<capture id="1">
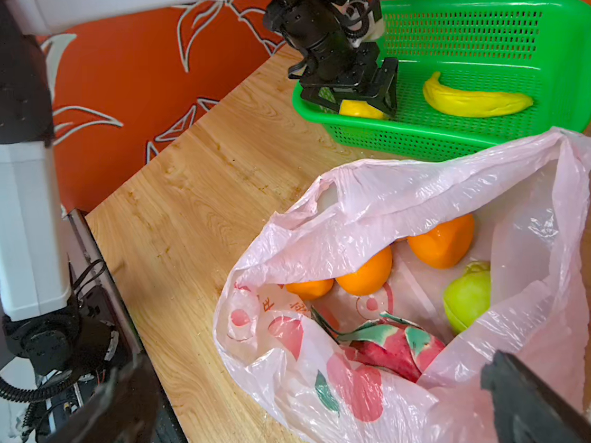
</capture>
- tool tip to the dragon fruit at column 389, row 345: 24.5 centimeters
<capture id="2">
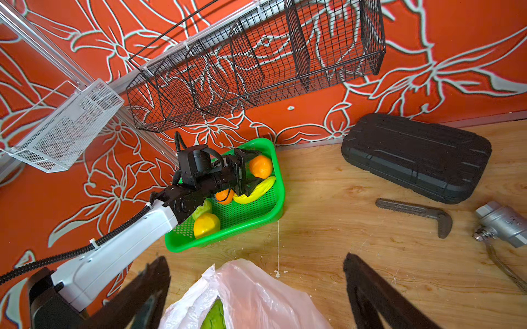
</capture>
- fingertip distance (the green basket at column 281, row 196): 35.2 centimeters
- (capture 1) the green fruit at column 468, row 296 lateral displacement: 13.9 centimeters to the right
